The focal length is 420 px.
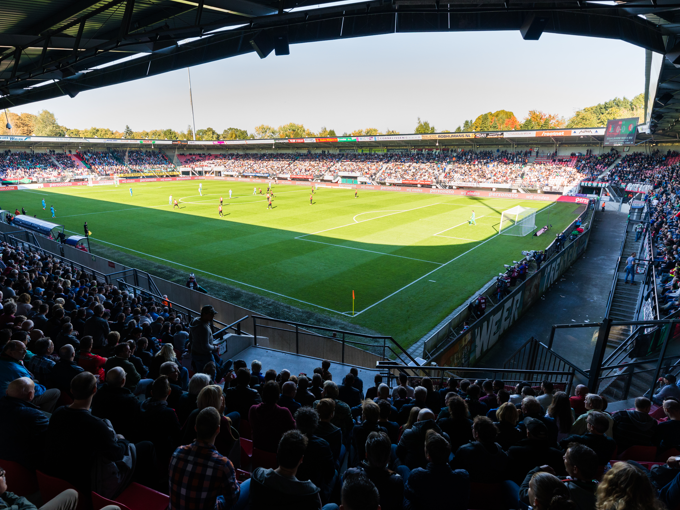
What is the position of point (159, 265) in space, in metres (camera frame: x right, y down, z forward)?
(-10.37, 0.60, 22.93)

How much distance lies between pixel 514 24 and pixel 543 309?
45.4 ft

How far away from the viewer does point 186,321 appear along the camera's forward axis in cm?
1302

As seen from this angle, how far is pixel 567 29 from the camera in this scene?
8.03 meters

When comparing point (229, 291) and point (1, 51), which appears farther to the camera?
point (229, 291)

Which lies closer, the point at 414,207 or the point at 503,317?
the point at 503,317

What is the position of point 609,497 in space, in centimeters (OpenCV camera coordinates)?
(174, 158, 281)

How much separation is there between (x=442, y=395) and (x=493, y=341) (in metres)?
8.98

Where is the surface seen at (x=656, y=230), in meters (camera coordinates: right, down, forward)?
(17.47, -1.33, 24.84)

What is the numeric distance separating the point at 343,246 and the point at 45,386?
23.0 metres

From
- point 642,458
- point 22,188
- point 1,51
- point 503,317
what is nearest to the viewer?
point 642,458

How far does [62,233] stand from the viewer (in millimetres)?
22510

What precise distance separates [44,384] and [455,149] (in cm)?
7525

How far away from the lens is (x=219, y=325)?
14.3 meters

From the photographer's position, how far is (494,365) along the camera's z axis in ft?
47.0

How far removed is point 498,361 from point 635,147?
5852 cm

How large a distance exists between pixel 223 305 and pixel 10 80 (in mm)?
9909

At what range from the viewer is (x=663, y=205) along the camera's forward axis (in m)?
32.1

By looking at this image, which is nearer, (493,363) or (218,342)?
(218,342)

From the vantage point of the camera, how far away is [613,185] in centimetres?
4997

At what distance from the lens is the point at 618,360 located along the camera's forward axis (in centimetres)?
1194

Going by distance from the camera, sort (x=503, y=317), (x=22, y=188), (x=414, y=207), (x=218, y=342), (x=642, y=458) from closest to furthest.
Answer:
(x=642, y=458)
(x=218, y=342)
(x=503, y=317)
(x=414, y=207)
(x=22, y=188)

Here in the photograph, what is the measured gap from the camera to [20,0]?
8.25m
